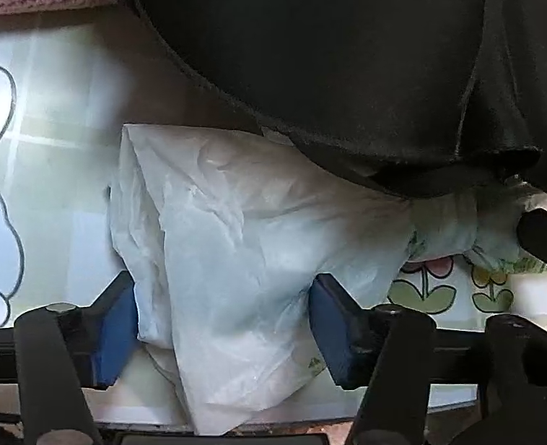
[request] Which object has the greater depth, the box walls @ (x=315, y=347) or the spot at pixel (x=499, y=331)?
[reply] No box walls in view, so I can't say.
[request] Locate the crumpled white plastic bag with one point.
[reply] (x=233, y=238)
